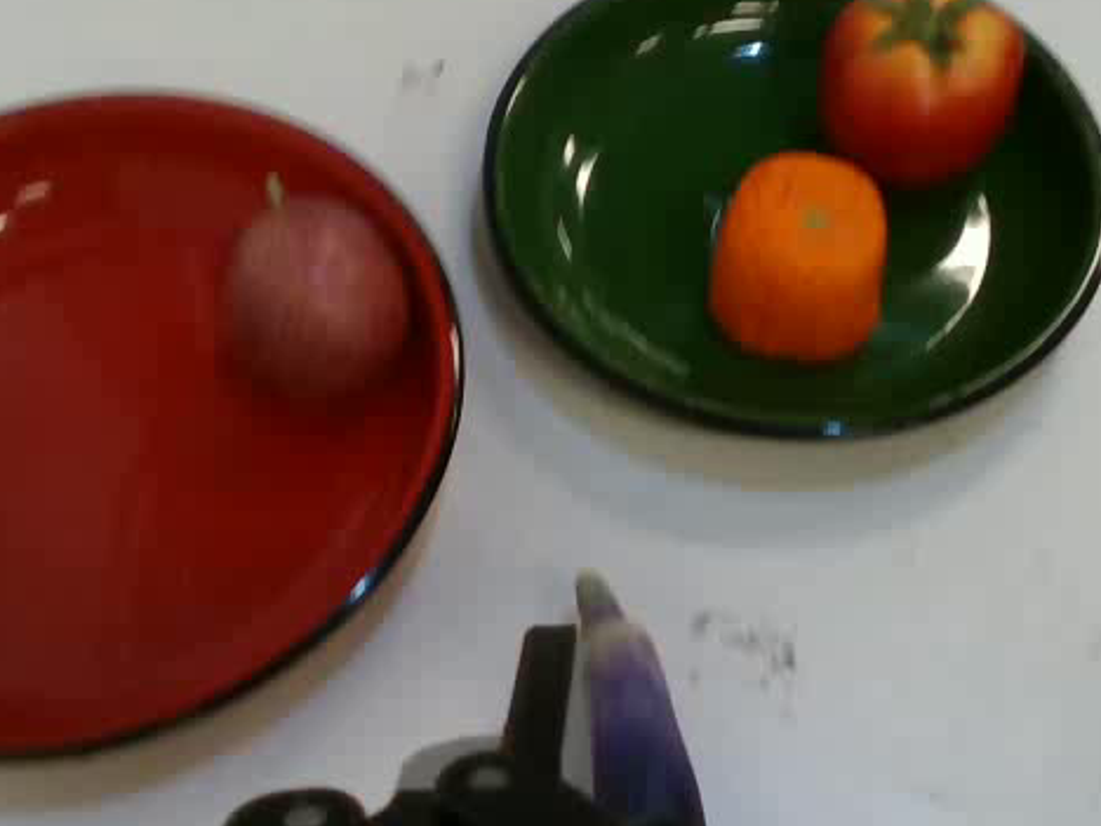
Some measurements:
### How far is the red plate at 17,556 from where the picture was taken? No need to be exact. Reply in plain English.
I'd estimate 461 millimetres.

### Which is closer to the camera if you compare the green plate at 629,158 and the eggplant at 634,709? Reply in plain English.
The closer one is the eggplant.

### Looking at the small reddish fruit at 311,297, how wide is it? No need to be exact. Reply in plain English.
Somewhere near 60 millimetres.

